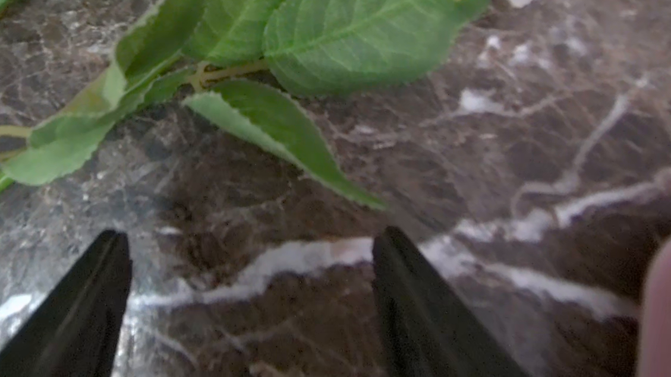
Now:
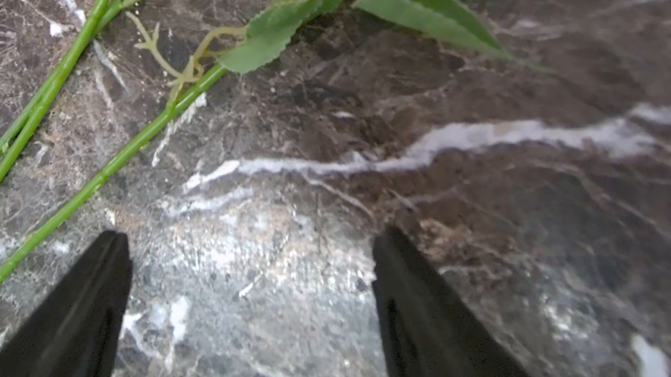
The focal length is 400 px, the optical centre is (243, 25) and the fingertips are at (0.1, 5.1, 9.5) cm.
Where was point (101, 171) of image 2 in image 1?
out of view
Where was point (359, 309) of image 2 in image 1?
out of view
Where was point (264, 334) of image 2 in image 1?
out of view
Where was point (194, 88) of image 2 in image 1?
out of view
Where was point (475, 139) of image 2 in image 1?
[311, 261]
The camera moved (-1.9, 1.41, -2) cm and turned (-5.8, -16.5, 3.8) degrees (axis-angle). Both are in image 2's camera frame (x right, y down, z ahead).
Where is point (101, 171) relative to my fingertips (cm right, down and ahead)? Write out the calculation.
Match in image 1: out of view, so can't triangulate
Depth by eye ≈ 16.8 cm
Right of the camera ≈ -6.0 cm
Down from the camera ≈ 5.7 cm
Offset = (right, down, depth) - fingertips = (-6.0, 5.7, 16.8) - (0.1, 5.1, 9.5) = (-6.1, 0.6, 7.3) cm
Between the fingers? no
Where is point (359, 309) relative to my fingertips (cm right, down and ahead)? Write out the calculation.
Match in image 1: out of view, so can't triangulate
Depth by eye ≈ 13.6 cm
Right of the camera ≈ 3.9 cm
Down from the camera ≈ 9.0 cm
Offset = (right, down, depth) - fingertips = (3.9, 9.0, 13.6) - (0.1, 5.1, 9.5) = (3.8, 3.9, 4.1) cm
Between the fingers? no
